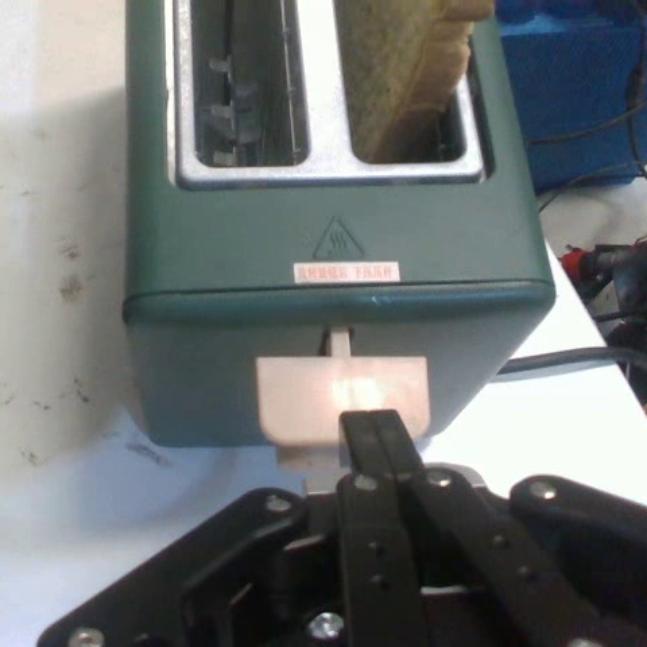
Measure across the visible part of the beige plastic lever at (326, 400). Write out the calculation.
Actual span: about 5.2 cm
Opposite edges: (260, 425), (426, 365)
Span in pixels = sqrt((426 - 260)^2 + (425 - 365)^2) = 177 px
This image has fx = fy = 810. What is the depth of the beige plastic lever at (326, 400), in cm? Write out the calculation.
Distance from the camera = focal length * actual span / span in pixels = 810 * 5.2 / 177 = 23.8 cm
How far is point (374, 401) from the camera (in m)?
0.232
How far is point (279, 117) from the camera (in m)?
0.300
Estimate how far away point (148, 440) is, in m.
0.376
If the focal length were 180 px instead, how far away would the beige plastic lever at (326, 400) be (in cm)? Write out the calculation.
Distance from the camera = focal length * actual span / span in pixels = 180 * 5.2 / 177 = 5.3 cm
